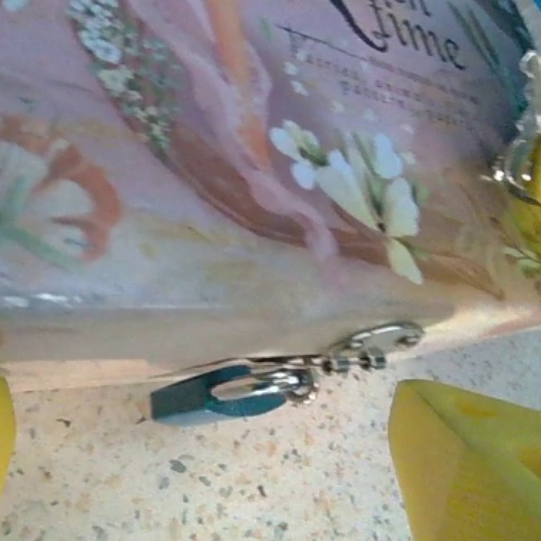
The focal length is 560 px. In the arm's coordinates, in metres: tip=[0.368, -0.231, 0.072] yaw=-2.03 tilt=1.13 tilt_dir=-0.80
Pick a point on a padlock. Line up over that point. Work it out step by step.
Padlock: pixel (215, 394)
Going straight down, the gripper lands at: (62, 448)
Error right in the picture ≈ 0.014 m
Error up in the picture ≈ 0.007 m
Picture right, in the arm's axes = (cos(yaw), sin(yaw)) = (cos(-2.03), sin(-2.03)) = (-0.443, -0.896)
Picture up, in the arm's axes = (-sin(yaw), cos(yaw)) = (0.896, -0.443)
Move = error right · picture right + error up · picture up = 0.014 · (-0.443, -0.896) + 0.007 · (0.896, -0.443) = (0.000, -0.016) m
New position = tip + move = (0.368, -0.231) + (0.000, -0.016) = (0.368, -0.247) m
Distance to move = √(0.000² + (-0.016)²) = 0.016 m
Lined up before the move (within 0.02 m)? 0.016 < 0.02, so yes
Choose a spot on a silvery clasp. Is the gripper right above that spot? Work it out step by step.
Silvery clasp: pixel (379, 338)
Going straight down, the gripper lands at: (62, 448)
Error right in the picture ≈ 0.026 m
Error up in the picture ≈ 0.012 m
Picture right, in the arm's axes = (cos(yaw), sin(yaw)) = (cos(-2.03), sin(-2.03)) = (-0.443, -0.896)
Picture up, in the arm's axes = (-sin(yaw), cos(yaw)) = (0.896, -0.443)
Move = error right · picture right + error up · picture up = 0.026 · (-0.443, -0.896) + 0.012 · (0.896, -0.443) = (-0.001, -0.029) m
New position = tip + move = (0.368, -0.231) + (-0.001, -0.029) = (0.367, -0.260) m
Distance to move = √((-0.001)² + (-0.029)²) = 0.029 m
Lined up (within 0.02 m)? 0.029 ≥ 0.02, so no
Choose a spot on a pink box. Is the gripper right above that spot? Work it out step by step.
Pink box: pixel (165, 76)
Going straight down, the gripper lands at: (62, 448)
Error right in the picture ≈ -0.026 m (measured in the arm's xy plane; from this camera angle, the point appears right of the landing spot)
Error up in the picture ≈ 0.039 m
Picture right, in the arm's axes = (cos(yaw), sin(yaw)) = (cos(-2.03), sin(-2.03)) = (-0.443, -0.896)
Picture up, in the arm's axes = (-sin(yaw), cos(yaw)) = (0.896, -0.443)
Move = error right · picture right + error up · picture up = -0.026 · (-0.443, -0.896) + 0.039 · (0.896, -0.443) = (0.046, 0.006) m
New position = tip + move = (0.368, -0.231) + (0.046, 0.006) = (0.414, -0.225) m
Distance to move = √(0.046² + 0.006²) = 0.046 m
Lined up (within 0.02 m)? 0.046 ≥ 0.02, so no
